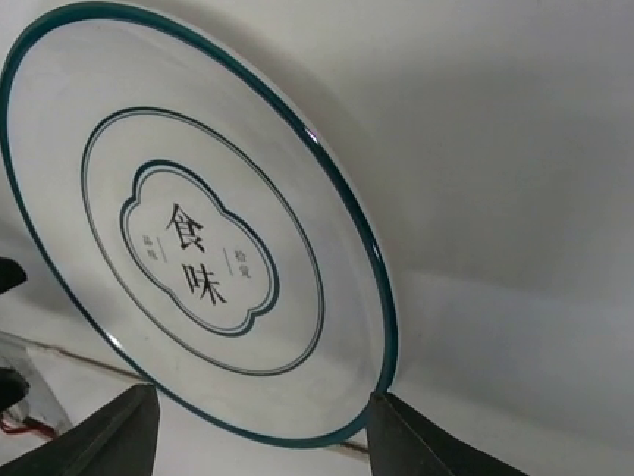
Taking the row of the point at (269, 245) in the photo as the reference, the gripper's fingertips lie below it.
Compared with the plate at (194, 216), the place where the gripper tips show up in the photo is lower.
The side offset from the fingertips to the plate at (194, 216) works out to 0.024 meters to the left.
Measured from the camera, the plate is 0.210 meters away.
